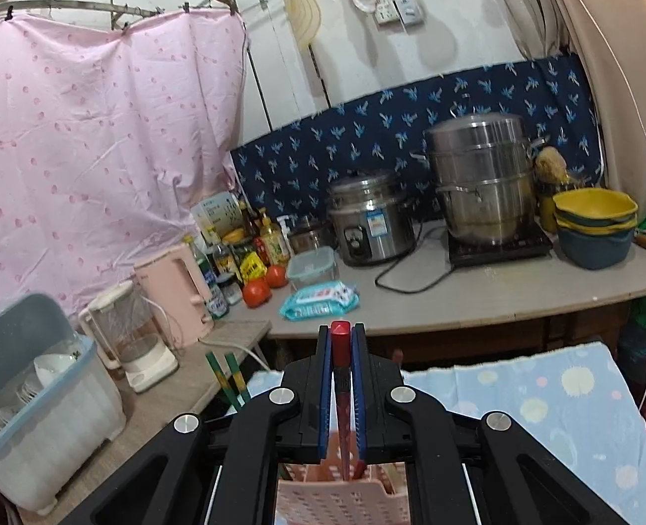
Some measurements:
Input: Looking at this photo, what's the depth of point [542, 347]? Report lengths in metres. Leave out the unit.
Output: 0.646
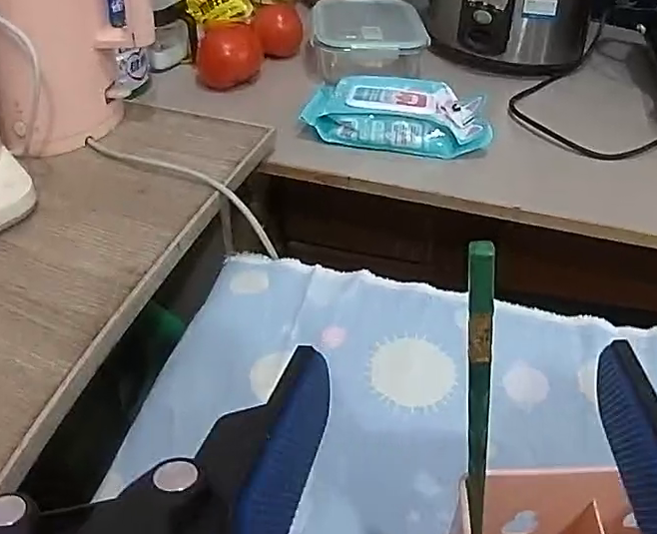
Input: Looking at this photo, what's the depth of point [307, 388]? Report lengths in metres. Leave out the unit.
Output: 0.115
